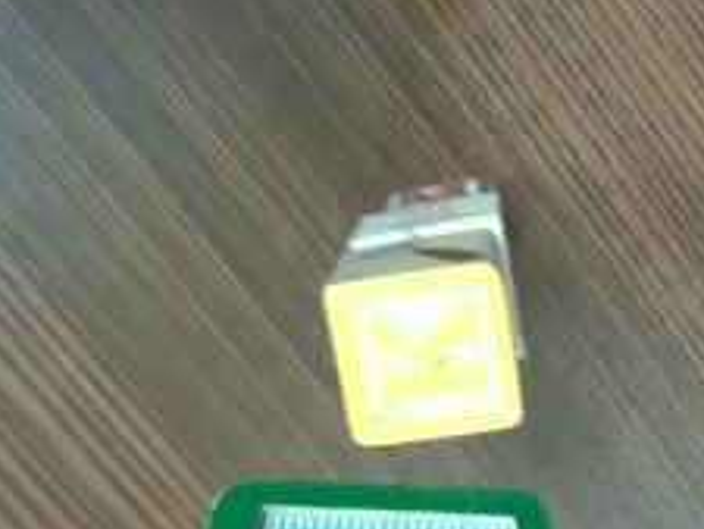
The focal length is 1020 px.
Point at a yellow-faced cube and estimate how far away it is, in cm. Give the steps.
Pixel: (420, 311)
Edges: (336, 354), (515, 329)
Size in pixels = sqrt((515 - 336)^2 + (354 - 329)^2) = 181 px
Real size ≈ 3.1 cm
Depth = focal length * real size / size in pixels = 1020 * 3.1 / 181 = 17.5 cm
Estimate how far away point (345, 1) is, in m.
0.248
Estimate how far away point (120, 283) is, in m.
0.273
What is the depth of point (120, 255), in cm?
27.1
